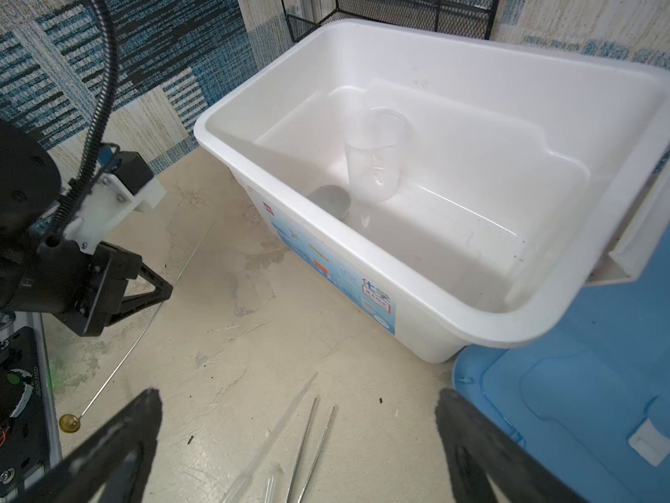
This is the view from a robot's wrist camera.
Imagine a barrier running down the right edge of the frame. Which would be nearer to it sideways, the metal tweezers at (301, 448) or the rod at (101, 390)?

The metal tweezers.

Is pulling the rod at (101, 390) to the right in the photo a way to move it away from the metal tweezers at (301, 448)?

No.

